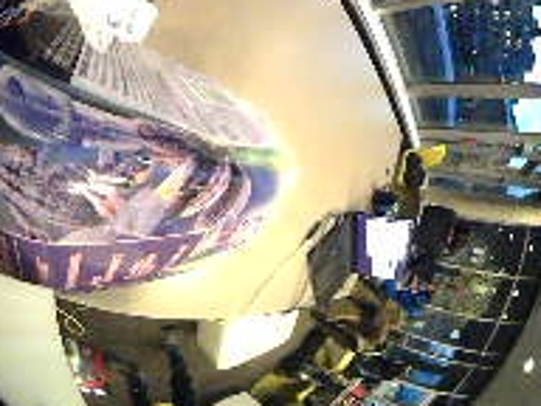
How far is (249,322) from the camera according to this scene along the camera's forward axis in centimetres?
113.4

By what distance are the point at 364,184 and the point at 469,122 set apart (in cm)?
346.6

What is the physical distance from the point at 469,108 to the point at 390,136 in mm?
2979

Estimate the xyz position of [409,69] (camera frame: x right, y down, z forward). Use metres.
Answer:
(1.880, -1.630, 2.060)

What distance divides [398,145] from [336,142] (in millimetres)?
775

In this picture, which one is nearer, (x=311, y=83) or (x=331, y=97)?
(x=311, y=83)

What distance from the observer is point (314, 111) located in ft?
1.64

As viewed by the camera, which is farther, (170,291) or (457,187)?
(457,187)

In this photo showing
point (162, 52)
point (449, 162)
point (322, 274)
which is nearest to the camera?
point (162, 52)

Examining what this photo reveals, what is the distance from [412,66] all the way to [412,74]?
5.30 inches

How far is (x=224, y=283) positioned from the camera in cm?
45.7

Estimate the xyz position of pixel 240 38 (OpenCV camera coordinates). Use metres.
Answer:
(-0.059, -0.293, 0.305)

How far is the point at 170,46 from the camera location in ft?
0.78

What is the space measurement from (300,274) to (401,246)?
402mm

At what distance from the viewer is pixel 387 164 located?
1.02 m

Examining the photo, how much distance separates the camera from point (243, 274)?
492 millimetres

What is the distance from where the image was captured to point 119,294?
312 millimetres

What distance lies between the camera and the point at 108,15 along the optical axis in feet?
0.49

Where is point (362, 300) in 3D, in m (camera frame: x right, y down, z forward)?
(0.660, 0.769, 1.524)

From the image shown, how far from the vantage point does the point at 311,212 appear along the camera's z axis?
60.9 cm

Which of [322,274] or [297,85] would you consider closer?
[297,85]

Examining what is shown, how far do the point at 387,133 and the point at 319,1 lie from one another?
74.3 centimetres

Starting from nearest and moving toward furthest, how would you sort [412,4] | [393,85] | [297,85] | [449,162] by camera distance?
[297,85] < [412,4] < [393,85] < [449,162]
